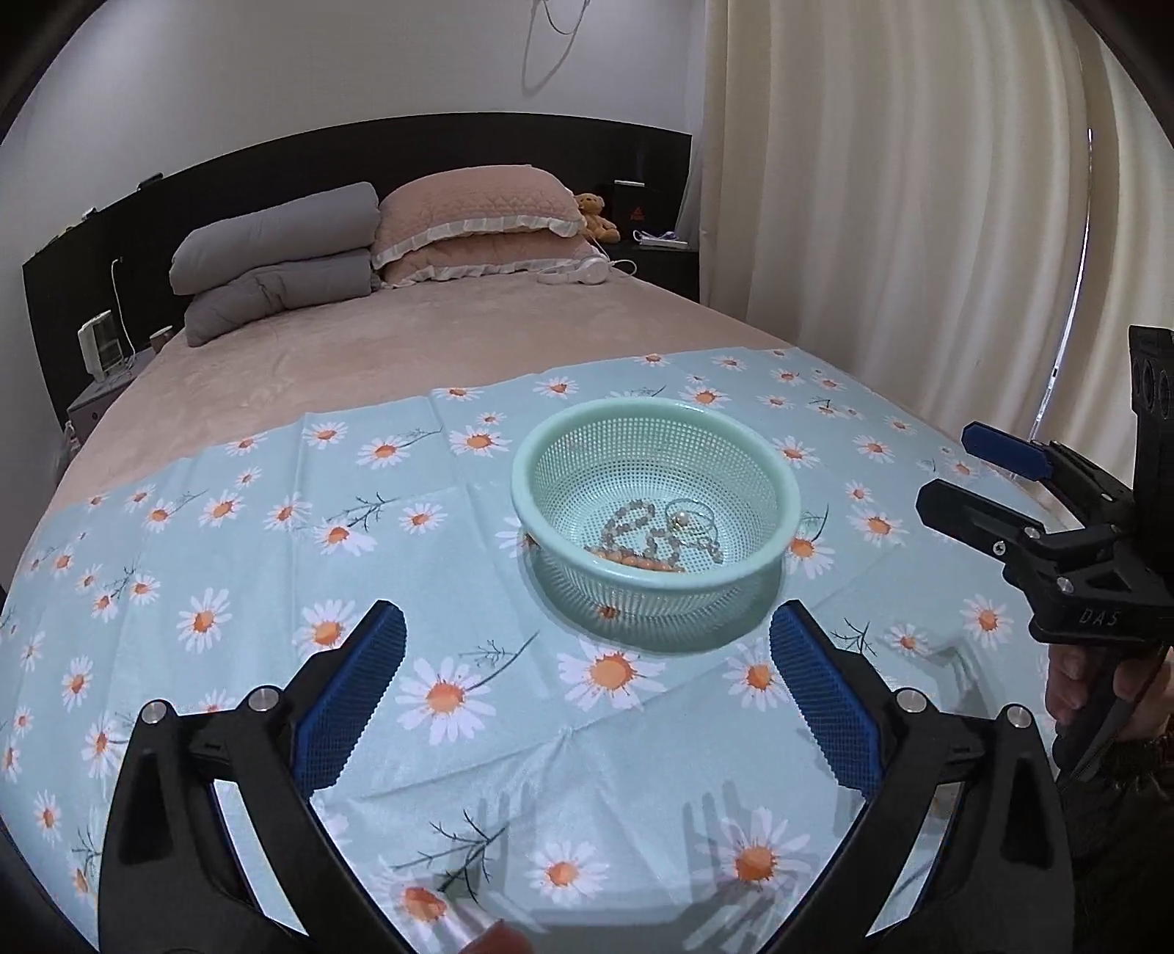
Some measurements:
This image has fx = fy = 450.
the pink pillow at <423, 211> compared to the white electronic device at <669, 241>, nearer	pink pillow
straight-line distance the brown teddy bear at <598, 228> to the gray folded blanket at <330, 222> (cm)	100.5
